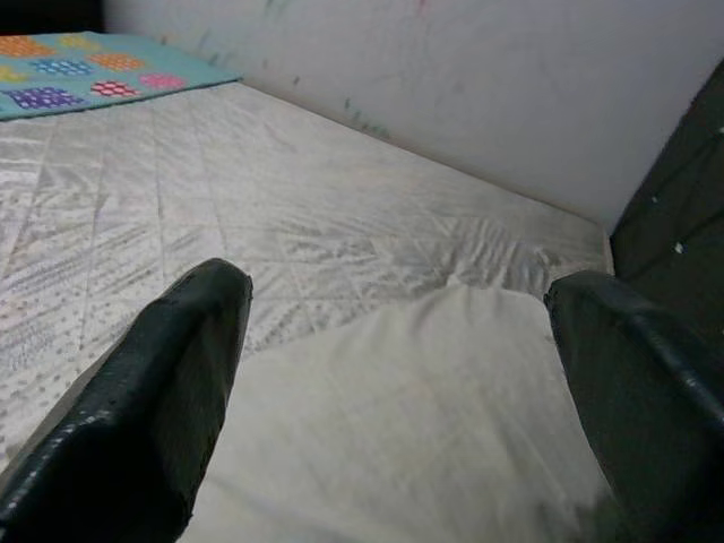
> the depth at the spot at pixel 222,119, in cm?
123.3 cm
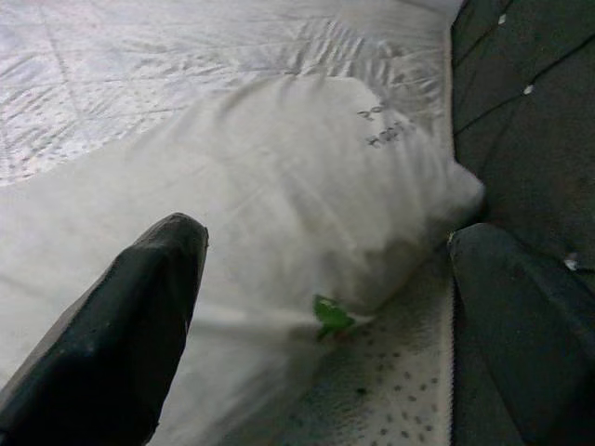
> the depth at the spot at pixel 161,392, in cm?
7.5 cm
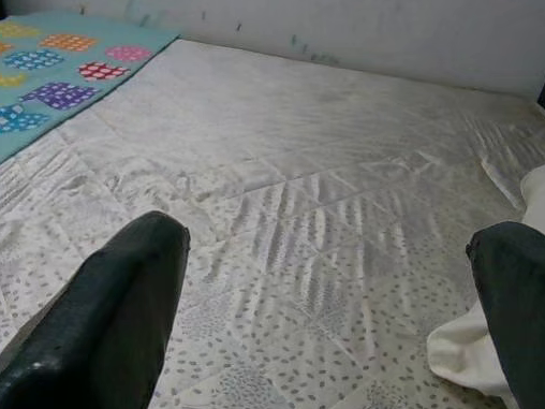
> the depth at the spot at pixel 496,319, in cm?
9.1 cm
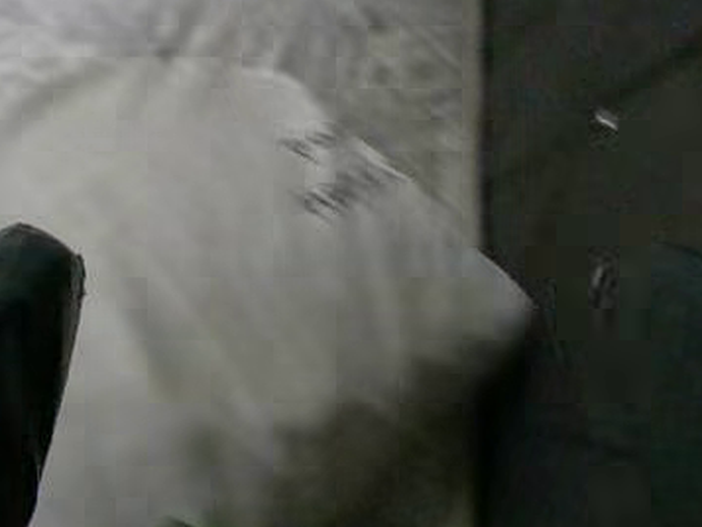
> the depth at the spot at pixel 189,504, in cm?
32.4 cm
